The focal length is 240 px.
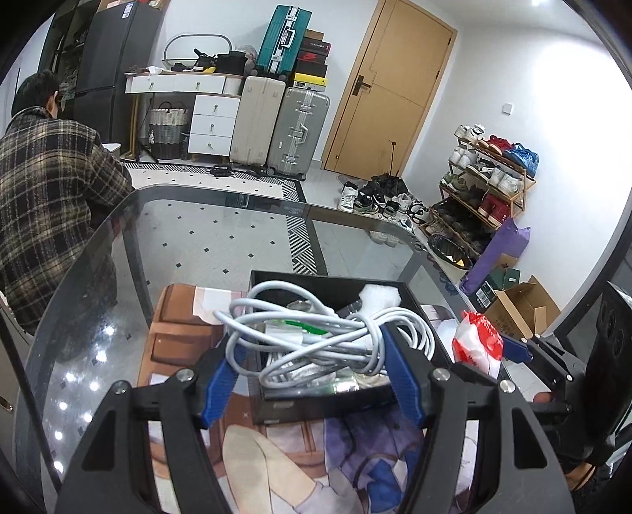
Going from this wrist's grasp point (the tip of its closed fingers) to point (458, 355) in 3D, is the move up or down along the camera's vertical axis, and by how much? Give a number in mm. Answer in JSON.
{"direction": "down", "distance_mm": 29}

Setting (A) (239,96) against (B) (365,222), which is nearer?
(B) (365,222)

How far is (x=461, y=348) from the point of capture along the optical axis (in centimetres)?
14.0

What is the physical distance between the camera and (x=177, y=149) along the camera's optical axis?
5.182 ft

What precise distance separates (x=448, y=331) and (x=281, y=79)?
185.4cm

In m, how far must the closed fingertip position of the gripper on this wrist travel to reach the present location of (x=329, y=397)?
0.06

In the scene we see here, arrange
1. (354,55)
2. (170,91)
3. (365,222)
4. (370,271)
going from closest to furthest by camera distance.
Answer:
1. (370,271)
2. (365,222)
3. (170,91)
4. (354,55)

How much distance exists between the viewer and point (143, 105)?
1389 millimetres

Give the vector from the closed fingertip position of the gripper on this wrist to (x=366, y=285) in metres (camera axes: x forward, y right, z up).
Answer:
(0.121, 0.055, 0.011)

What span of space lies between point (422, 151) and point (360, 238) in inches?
91.47

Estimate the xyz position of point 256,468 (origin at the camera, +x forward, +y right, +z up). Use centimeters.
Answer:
(13.9, -4.6, -16.5)

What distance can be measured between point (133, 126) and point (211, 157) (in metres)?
0.83

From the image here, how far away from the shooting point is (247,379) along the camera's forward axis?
0.20 metres

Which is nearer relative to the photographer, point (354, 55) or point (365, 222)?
point (365, 222)

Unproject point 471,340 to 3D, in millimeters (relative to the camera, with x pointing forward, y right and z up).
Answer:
(144, 114, -57)

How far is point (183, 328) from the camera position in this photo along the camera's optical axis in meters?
0.22

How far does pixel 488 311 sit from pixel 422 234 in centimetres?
81.2

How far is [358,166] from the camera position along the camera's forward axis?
7.802ft

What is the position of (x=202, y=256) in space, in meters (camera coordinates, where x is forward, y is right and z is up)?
(0.317, -0.158, 0.009)

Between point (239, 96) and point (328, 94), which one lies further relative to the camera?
point (328, 94)

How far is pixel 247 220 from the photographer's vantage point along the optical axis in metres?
0.43

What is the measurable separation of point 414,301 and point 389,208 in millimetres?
1670

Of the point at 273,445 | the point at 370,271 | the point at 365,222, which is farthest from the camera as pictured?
the point at 365,222

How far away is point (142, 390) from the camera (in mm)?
64

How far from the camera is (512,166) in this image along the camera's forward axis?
1.09 metres

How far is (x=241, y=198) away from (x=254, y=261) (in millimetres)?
211

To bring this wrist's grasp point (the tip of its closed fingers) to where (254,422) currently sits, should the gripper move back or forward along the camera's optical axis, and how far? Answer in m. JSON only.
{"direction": "forward", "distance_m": 0.032}
